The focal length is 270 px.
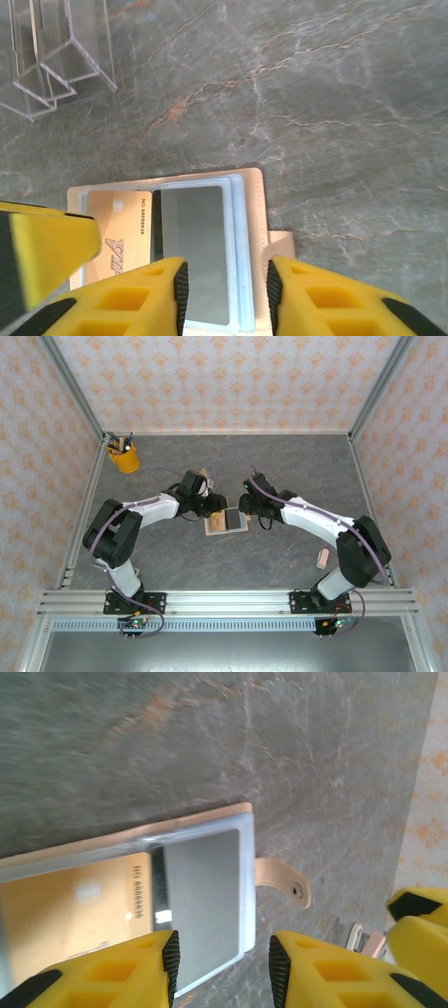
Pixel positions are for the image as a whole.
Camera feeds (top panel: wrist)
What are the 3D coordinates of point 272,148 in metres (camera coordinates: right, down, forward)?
(0.030, -0.012, 0.181)

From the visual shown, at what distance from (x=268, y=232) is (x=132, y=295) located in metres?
0.119

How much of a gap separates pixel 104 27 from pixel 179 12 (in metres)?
0.069

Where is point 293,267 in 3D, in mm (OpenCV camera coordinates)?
(20, 30, 80)

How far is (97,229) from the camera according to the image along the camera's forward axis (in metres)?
0.132

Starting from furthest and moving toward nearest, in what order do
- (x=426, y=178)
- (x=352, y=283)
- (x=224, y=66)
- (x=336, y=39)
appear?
(x=224, y=66) > (x=336, y=39) > (x=426, y=178) > (x=352, y=283)

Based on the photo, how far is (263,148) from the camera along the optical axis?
183mm

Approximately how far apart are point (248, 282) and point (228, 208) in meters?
0.048

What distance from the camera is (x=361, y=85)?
0.168 meters

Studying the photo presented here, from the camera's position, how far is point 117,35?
226mm

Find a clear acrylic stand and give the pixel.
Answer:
(56,56)

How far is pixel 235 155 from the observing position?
0.617 ft

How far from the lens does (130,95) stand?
21.8 cm

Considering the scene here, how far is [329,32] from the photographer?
0.176 metres

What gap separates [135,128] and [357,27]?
0.169m

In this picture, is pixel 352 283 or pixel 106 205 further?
pixel 106 205

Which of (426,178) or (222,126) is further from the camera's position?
(222,126)

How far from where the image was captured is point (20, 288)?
9.6cm
